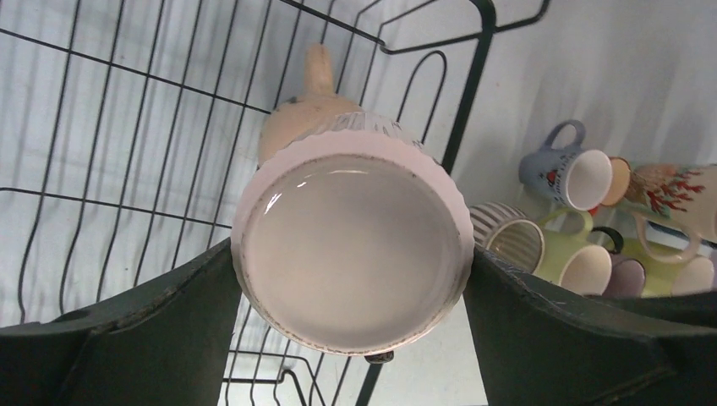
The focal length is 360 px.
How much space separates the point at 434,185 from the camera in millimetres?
114

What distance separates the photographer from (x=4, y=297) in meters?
0.32

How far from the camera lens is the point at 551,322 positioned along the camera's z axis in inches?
3.02

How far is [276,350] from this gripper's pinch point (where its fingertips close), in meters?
0.33

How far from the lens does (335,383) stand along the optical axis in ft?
1.52

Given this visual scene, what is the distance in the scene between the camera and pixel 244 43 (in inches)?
13.14

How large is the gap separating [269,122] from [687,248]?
512 millimetres

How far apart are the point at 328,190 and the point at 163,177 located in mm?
284

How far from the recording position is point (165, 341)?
7.8 centimetres

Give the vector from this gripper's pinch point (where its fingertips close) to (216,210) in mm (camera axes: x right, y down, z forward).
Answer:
(-142, -12, 212)

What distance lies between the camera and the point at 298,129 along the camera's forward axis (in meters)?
0.26

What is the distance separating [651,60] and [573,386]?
62.0 cm

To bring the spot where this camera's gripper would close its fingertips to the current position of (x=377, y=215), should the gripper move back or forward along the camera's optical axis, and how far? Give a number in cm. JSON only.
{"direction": "back", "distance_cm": 3.1}

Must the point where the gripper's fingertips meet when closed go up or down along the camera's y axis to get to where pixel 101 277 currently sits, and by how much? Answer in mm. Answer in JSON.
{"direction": "down", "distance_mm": 51}

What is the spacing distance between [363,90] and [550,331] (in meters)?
0.34

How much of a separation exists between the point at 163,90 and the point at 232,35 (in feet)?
0.26

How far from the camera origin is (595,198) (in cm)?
41.3

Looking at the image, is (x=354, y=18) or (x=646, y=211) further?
(x=646, y=211)

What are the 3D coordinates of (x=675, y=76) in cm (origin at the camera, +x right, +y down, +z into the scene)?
(46.3, -18.8, 53.0)

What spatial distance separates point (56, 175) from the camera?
1.018 ft

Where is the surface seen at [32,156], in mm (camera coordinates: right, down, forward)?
(-275, -40, 302)

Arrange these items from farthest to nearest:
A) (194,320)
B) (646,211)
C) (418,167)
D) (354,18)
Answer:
(646,211), (354,18), (418,167), (194,320)

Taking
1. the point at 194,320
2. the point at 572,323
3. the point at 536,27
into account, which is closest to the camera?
the point at 572,323

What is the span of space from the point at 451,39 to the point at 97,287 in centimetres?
44.0

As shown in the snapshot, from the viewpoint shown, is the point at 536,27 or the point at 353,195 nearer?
the point at 353,195

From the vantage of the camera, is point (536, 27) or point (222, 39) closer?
point (222, 39)

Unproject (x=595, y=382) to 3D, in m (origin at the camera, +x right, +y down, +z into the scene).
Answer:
(0.041, 0.031, 0.063)
